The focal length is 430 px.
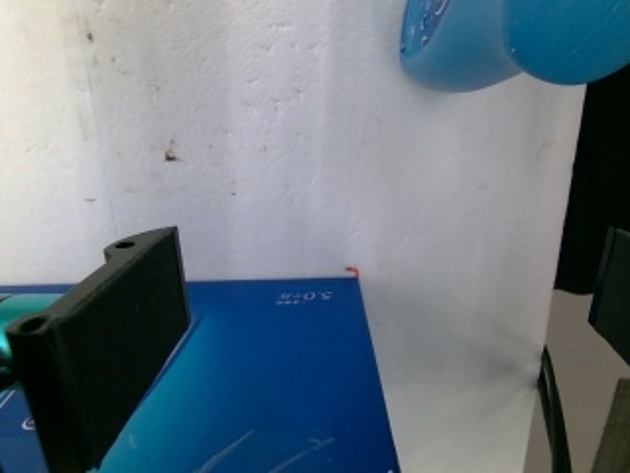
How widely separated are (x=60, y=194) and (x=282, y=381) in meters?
0.19

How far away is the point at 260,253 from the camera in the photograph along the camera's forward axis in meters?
0.29

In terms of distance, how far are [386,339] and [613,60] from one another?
0.23 m

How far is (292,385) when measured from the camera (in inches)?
7.23

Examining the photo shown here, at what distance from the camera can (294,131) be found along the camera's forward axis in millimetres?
262

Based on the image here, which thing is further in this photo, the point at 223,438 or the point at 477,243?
the point at 477,243

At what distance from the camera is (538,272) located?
0.29 meters

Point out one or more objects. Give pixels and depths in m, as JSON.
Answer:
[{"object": "bottle", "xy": [524, 38], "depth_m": 0.110}, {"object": "box", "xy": [278, 385], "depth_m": 0.184}]

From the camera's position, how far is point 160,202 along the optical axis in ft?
0.91

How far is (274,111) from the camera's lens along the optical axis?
0.849 ft

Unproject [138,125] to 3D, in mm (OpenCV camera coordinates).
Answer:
(-104, -66, 262)

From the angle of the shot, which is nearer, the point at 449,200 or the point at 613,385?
the point at 449,200

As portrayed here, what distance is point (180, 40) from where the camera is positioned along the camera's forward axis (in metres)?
0.25

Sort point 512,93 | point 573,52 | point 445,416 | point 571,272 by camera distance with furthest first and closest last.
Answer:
1. point 571,272
2. point 445,416
3. point 512,93
4. point 573,52

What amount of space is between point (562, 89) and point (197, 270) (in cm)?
26.0

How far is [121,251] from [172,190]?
7.65 inches

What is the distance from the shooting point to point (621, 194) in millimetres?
318

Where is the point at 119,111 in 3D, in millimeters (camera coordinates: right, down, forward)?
(-114, -73, 260)
